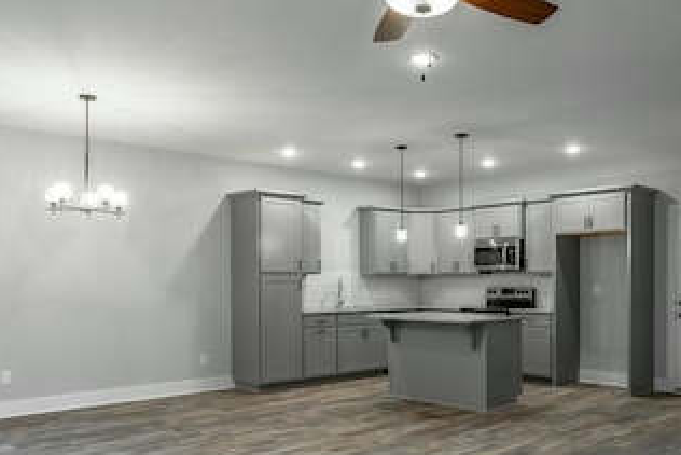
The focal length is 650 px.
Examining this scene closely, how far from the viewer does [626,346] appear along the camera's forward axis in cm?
748

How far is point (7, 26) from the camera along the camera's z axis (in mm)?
4137

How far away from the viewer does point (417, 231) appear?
9.61 meters

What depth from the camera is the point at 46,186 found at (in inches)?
271

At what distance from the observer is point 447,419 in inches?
227

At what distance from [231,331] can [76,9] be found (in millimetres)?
4848

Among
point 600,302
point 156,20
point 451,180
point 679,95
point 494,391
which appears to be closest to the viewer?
point 156,20

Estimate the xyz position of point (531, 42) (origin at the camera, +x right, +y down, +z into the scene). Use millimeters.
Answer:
(1204, -1145, 4064)

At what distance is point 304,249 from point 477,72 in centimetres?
409

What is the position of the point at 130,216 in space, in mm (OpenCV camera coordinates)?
(-2242, -86, 7377)

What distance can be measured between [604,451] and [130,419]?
4.24 meters

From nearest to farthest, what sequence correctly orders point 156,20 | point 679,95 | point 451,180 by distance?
point 156,20
point 679,95
point 451,180

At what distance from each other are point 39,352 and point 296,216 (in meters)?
3.15

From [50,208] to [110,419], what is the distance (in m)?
2.01

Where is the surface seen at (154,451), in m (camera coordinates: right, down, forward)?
(-1.40, 1.72, 4.98)

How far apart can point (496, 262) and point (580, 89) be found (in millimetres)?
3896

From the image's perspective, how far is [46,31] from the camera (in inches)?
165

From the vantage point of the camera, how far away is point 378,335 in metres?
8.78

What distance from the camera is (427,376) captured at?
6.63 m

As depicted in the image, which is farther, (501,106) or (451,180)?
(451,180)

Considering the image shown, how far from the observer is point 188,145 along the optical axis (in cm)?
743

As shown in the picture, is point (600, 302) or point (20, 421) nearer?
point (20, 421)
